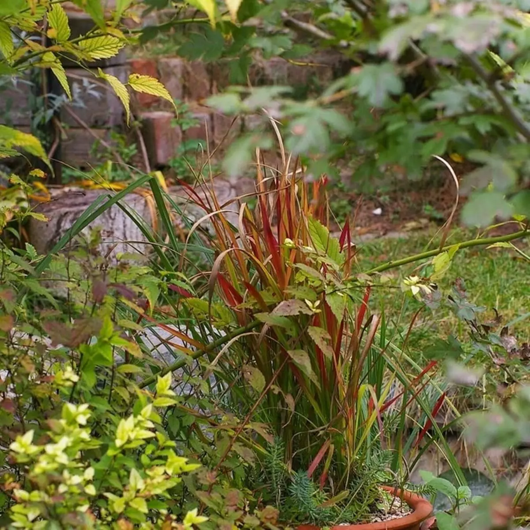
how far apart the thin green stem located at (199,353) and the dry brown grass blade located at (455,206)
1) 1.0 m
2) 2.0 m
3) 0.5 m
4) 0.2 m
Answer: 3
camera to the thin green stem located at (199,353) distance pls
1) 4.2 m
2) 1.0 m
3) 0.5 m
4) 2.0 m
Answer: 4
